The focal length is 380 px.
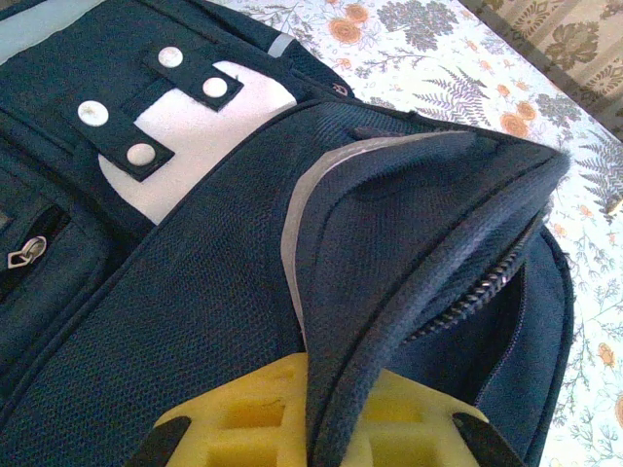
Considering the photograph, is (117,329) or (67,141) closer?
(117,329)

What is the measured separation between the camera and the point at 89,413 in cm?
12.3

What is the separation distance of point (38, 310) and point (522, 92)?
566 millimetres

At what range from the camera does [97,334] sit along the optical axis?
135mm

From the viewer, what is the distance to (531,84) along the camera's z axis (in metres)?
0.515

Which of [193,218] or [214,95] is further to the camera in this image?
[214,95]

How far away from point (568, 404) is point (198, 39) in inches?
16.49

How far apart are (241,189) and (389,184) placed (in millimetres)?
87

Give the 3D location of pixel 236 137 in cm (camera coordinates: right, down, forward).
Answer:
(-4.4, -5.4, 21.2)

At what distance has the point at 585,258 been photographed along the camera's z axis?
0.414 metres

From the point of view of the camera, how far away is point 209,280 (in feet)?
0.461

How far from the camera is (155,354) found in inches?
5.10

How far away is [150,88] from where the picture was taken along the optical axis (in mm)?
217

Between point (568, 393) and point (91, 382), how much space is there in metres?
0.384

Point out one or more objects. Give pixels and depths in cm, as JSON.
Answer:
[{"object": "backpack", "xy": [195, 292], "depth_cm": 13.9}]

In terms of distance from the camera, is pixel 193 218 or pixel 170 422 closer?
pixel 170 422

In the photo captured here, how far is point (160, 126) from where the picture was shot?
20.7cm

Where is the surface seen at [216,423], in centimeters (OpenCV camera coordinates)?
(-1.7, 3.2, 6.4)
